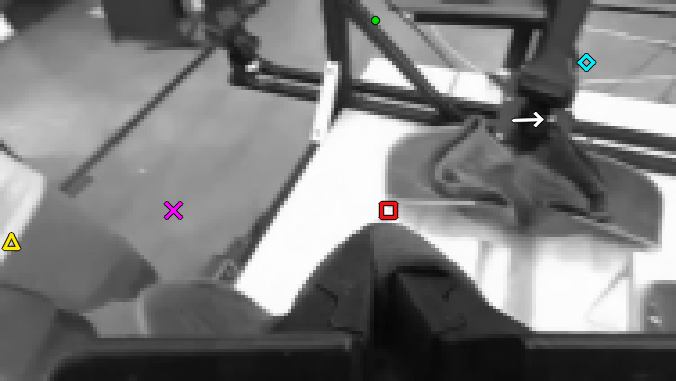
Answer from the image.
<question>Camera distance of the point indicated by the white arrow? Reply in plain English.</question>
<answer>From the viewpoint of this photo, the point indicated by the white arrow is 67 centimetres away.</answer>
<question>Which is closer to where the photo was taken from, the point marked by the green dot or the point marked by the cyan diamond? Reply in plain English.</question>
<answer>Looking at the point marked by the green dot and the point marked by the cyan diamond, what sits nearer the lens is the point marked by the green dot.</answer>
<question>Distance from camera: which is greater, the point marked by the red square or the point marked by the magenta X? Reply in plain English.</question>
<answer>Ranking the point marked by the red square and the point marked by the magenta X by depth, the farther comes out as the point marked by the magenta X.</answer>
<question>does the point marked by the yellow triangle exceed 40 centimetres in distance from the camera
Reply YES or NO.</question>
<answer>YES.</answer>
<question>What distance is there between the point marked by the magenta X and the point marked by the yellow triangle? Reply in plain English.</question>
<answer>The estimated distance from the point marked by the yellow triangle to the point marked by the magenta X is 110 centimetres.</answer>
